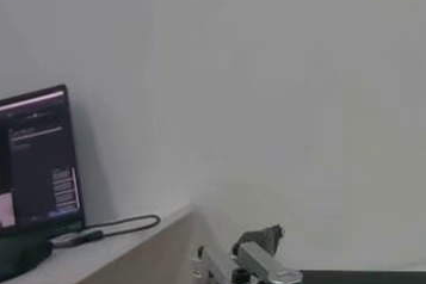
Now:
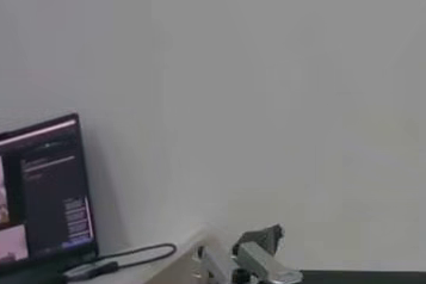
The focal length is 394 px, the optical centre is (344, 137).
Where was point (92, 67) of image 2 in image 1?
[81, 39]
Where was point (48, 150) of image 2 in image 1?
[36, 121]
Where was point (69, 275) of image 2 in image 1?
[55, 241]
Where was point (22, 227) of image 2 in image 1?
[9, 195]
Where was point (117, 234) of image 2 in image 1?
[103, 205]
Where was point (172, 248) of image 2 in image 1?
[156, 220]
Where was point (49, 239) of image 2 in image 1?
[35, 207]
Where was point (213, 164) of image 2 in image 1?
[200, 139]
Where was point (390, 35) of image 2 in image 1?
[380, 18]
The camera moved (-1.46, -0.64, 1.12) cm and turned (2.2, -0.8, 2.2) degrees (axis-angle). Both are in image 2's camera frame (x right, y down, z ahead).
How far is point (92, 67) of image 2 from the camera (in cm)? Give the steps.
Same point in image 1: (81, 39)
Lens distortion: small
Without the rotation = (81, 39) rotated by (-2.2, 0.8, -2.2) degrees = (88, 66)
Parallax in x = 88 − 92 = -4 px, too small to triangulate
Depth by eye ≈ 70.4 cm
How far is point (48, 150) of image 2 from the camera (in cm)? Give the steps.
Same point in image 1: (36, 121)
Lens distortion: too large to triangulate
Depth by eye ≈ 69.1 cm
